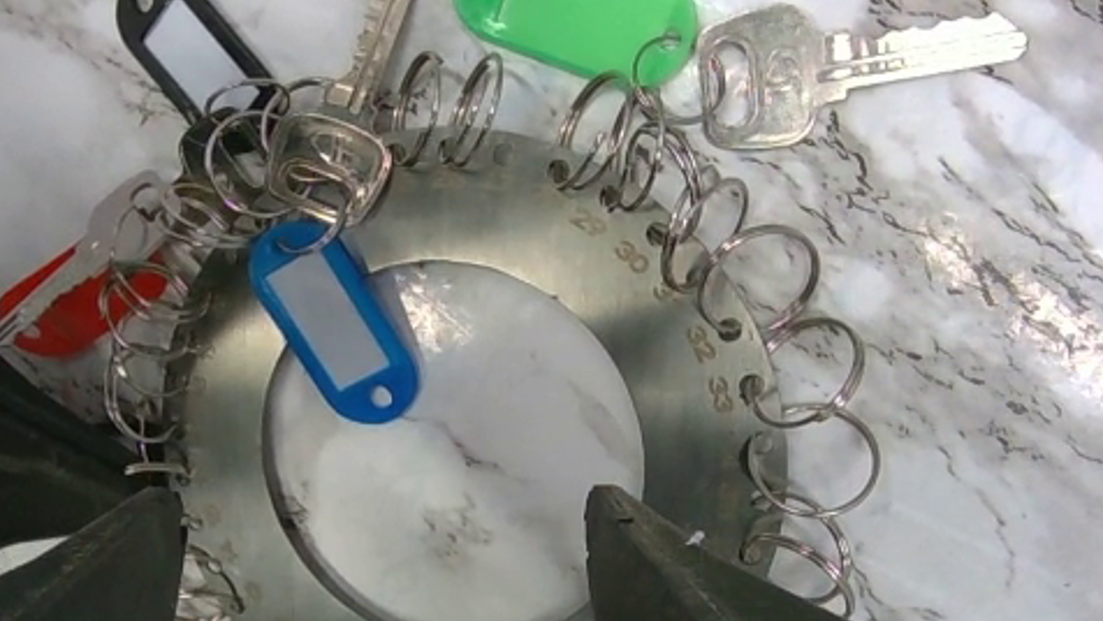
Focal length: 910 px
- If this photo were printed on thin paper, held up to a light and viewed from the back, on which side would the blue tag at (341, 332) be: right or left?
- Right
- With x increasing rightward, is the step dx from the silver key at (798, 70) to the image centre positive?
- No
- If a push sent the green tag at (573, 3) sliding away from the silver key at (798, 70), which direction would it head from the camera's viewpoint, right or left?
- Left
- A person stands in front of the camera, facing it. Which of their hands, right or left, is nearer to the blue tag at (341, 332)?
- Right
